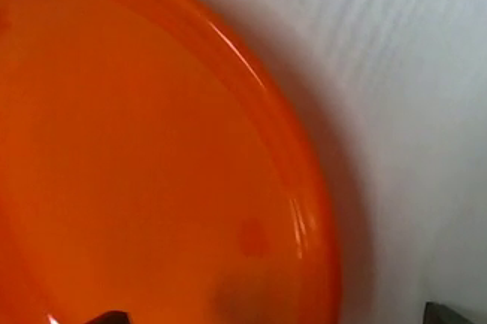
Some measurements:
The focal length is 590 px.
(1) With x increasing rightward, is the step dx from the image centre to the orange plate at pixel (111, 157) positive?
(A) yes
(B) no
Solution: (B)
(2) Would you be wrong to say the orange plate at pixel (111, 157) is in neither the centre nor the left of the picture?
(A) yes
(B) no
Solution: (A)
